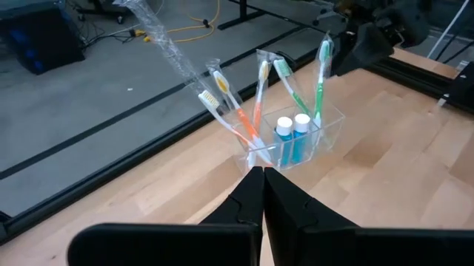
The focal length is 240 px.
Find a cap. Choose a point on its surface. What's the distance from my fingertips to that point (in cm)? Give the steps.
Where the fingertips would meet: at (261, 177), depth ≈ 11.0 cm
Cap: at (301, 118), depth ≈ 38.8 cm
Forward = object depth − fingertip depth = 38.8 − 11.0 = 27.8 cm
Right of the fingertips ≈ 9.1 cm
Down from the fingertips ≈ -4.6 cm
Straight-line distance = √(forward² + right² + down²) = √(27.8² + 9.1² + (-4.6)²) = 29.6 cm
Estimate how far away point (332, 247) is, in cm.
4.2
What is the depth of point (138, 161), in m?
0.43
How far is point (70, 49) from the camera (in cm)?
235.6
